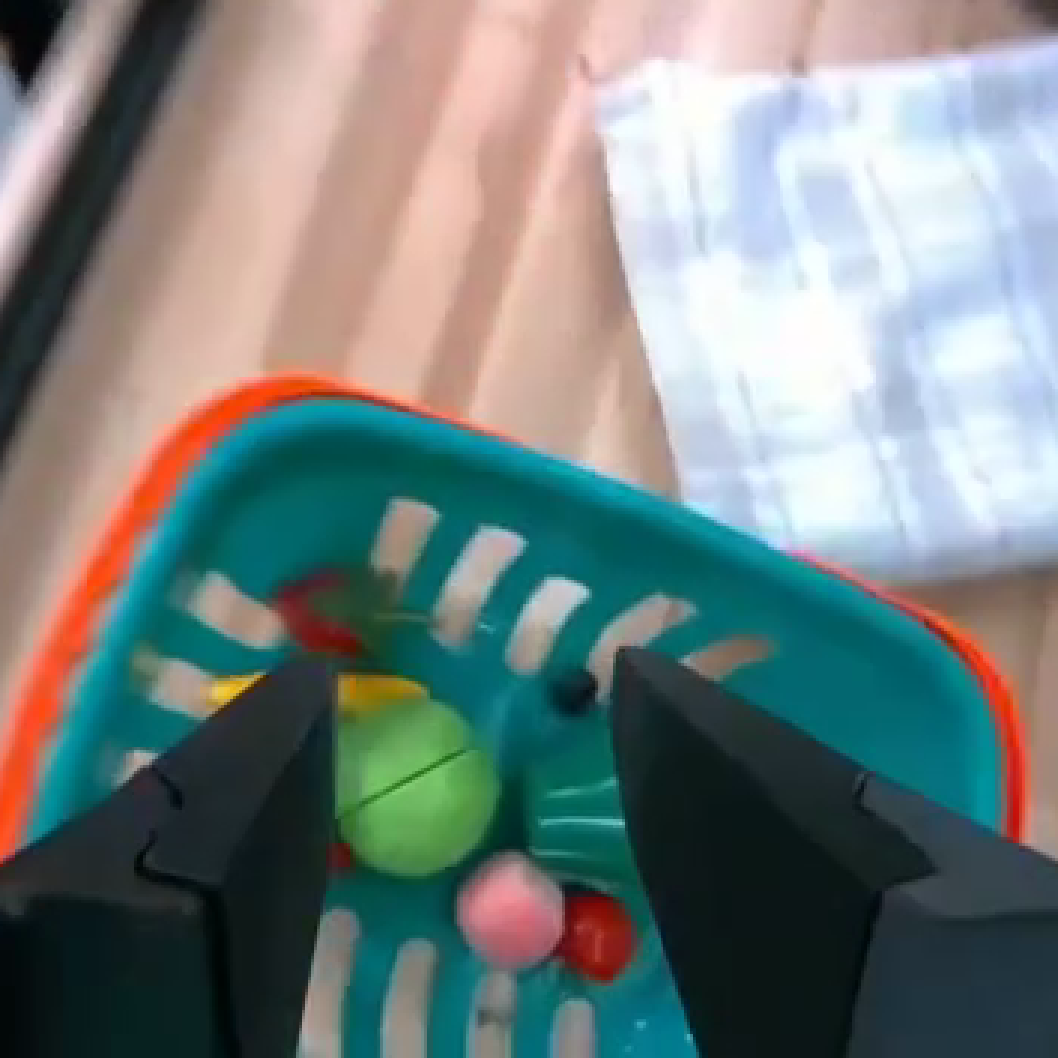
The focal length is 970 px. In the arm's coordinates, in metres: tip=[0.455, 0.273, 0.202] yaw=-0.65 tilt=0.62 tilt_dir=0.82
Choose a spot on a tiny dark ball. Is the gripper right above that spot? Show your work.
Tiny dark ball: pixel (572, 685)
Where the gripper would land: (400, 757)
Error right in the image: about 0.057 m
Error up in the image: about 0.024 m
Image right, in the arm's axes = (cos(yaw), sin(yaw)) = (cos(-0.65), sin(-0.65)) = (0.796, -0.605)
Image up, in the arm's axes = (-sin(yaw), cos(yaw)) = (0.605, 0.796)
Move = error right * image right + error up * image up = 0.057 * (0.796, -0.605) + 0.024 * (0.605, 0.796) = (0.060, -0.015) m
Target = tip + move = (0.455, 0.273) + (0.060, -0.015) = (0.515, 0.258) m
Length of the move = sqrt(0.060^2 + (-0.015)^2) = 0.062 m
Lined up (within 0.02 m)? 0.062 >= 0.02, so no
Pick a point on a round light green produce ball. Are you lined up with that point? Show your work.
Round light green produce ball: pixel (419, 787)
Where the gripper would land: (400, 757)
Error right in the image: about 0.005 m
Error up in the image: about -0.008 m
Image right, in the arm's axes = (cos(yaw), sin(yaw)) = (cos(-0.65), sin(-0.65)) = (0.796, -0.605)
Image up, in the arm's axes = (-sin(yaw), cos(yaw)) = (0.605, 0.796)
Move = error right * image right + error up * image up = 0.005 * (0.796, -0.605) + (-0.008) * (0.605, 0.796) = (-0.001, -0.009) m
Target = tip + move = (0.455, 0.273) + (-0.001, -0.009) = (0.454, 0.264) m
Length of the move = sqrt((-0.001)^2 + (-0.009)^2) = 0.009 m
Lined up (within 0.02 m)? 0.009 < 0.02, so yes
